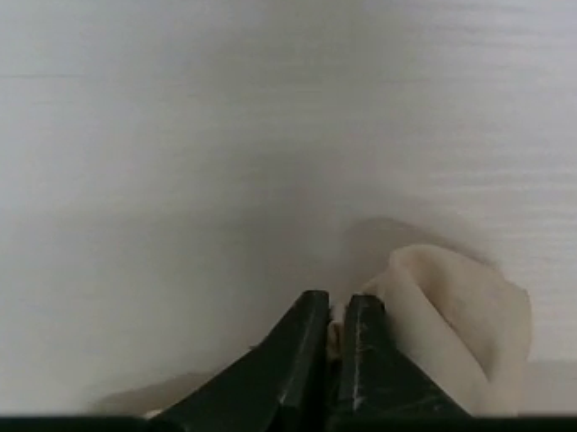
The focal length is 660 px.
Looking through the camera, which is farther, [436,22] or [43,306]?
[43,306]

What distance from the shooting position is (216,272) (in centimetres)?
17.2

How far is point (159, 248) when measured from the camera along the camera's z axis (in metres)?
0.17

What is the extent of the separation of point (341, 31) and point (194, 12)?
0.105 ft

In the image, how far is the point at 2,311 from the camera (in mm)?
185

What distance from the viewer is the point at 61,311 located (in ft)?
0.60

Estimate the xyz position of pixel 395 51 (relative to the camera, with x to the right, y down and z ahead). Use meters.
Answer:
(0.024, -0.036, 0.145)

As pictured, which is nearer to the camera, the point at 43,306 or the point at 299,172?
the point at 299,172

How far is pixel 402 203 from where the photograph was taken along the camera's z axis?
15.9 cm

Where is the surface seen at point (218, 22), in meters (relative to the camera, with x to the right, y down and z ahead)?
(-0.015, -0.042, 0.148)

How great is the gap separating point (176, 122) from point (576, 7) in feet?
0.30

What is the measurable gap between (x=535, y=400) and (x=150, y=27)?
0.14m

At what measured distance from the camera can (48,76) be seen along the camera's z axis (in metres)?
0.16

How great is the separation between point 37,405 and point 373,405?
0.473 ft

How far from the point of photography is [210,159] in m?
0.16

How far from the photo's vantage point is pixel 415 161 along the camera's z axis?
15.4 centimetres

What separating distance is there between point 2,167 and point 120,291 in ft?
0.14

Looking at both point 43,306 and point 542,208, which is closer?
point 542,208

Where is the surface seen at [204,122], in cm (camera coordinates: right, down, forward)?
(-1.9, -2.2, 15.7)

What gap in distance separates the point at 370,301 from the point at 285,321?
0.070ft

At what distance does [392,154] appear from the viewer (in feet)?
0.51
